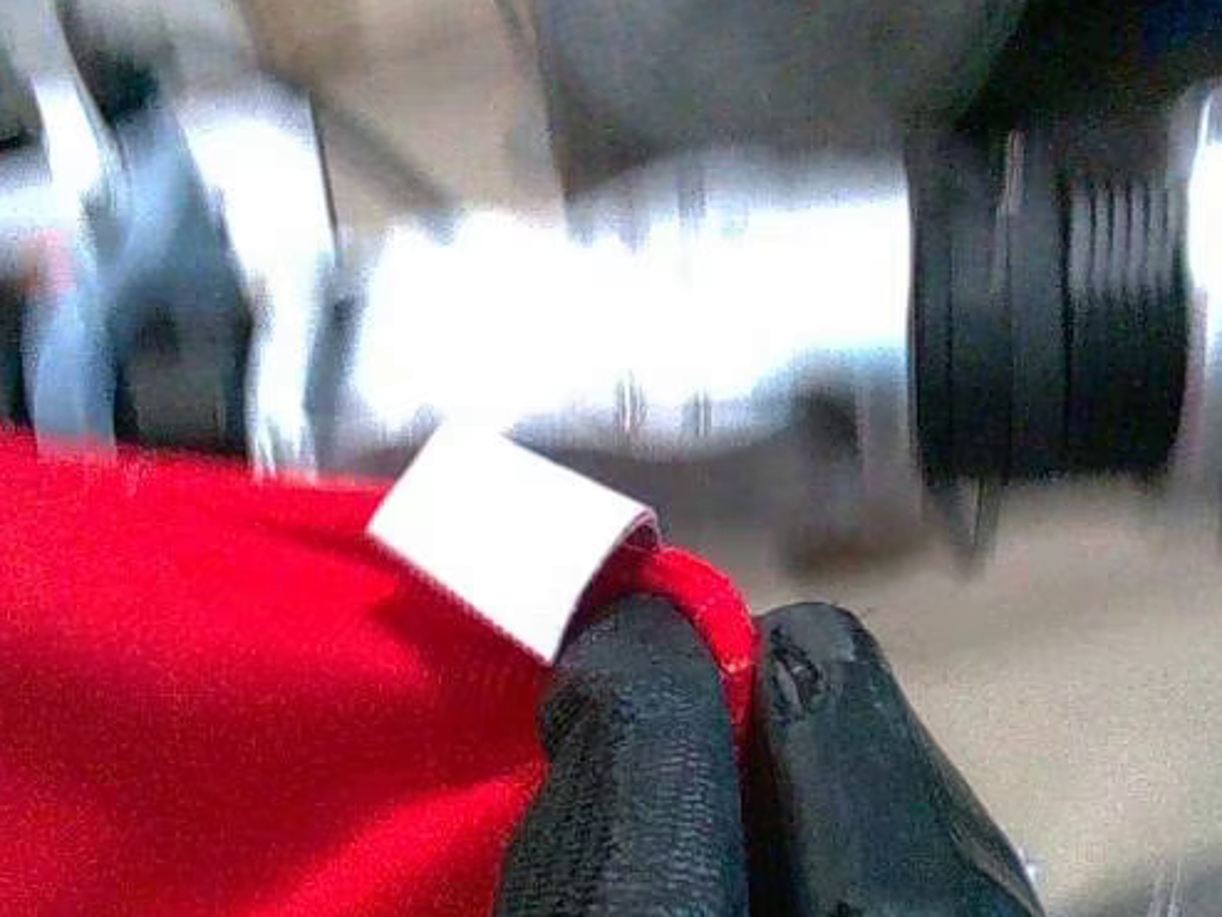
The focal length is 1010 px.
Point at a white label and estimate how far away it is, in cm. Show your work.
Location: (509, 529)
Edges: (459, 598), (553, 467)
Size in pixels = √((553 − 459)² + (598 − 467)²) = 161 px
Actual size ≈ 1.5 cm
Depth = focal length × actual size / size in pixels = 1010 × 1.5 / 161 = 9.4 cm
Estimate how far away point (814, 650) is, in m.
0.078
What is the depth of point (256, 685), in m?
0.106
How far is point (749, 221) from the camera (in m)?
0.169
